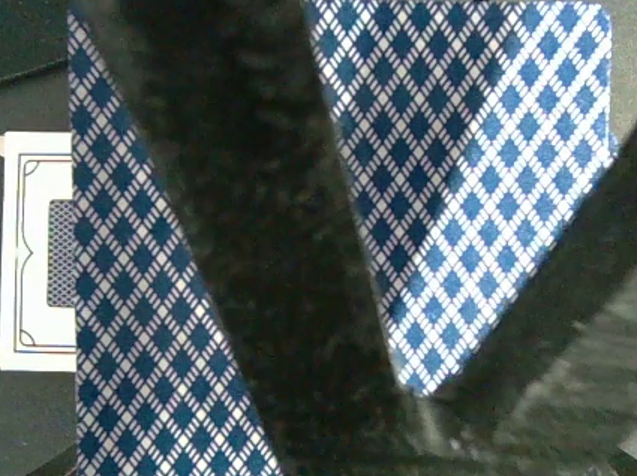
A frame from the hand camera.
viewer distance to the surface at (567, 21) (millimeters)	70
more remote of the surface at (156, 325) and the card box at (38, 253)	card box at (38, 253)
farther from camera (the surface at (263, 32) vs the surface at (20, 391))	surface at (20, 391)
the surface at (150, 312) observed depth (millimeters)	67
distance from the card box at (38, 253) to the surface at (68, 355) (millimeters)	28
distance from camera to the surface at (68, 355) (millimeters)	157
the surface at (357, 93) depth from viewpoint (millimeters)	71
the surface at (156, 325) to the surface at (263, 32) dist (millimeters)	46
